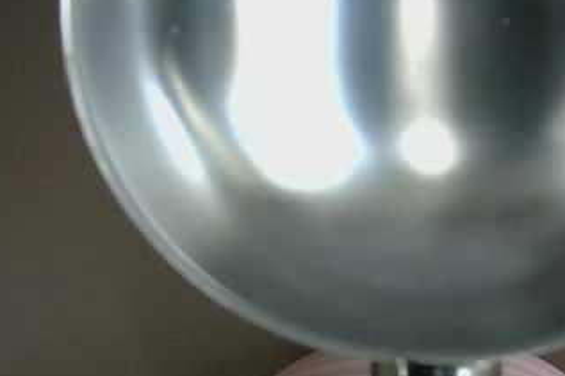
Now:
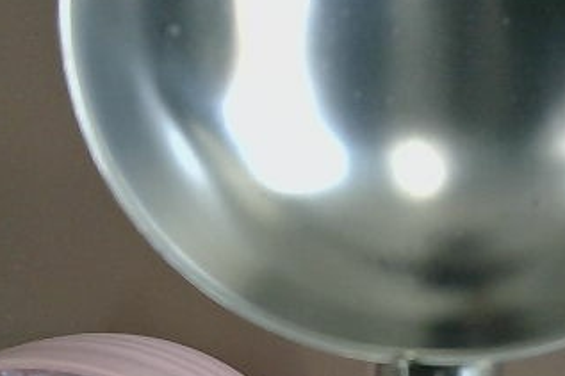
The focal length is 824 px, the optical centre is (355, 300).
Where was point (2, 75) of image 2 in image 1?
hidden
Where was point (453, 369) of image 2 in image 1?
moved
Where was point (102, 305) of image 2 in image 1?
hidden
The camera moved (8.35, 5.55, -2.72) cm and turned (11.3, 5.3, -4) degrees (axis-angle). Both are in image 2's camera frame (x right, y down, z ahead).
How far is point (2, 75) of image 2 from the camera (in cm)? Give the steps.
Same point in image 1: hidden, so can't triangulate
Depth ≈ 33.9 cm
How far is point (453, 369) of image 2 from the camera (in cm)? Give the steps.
Same point in image 1: it moved, so can't triangulate
Depth ≈ 10.5 cm
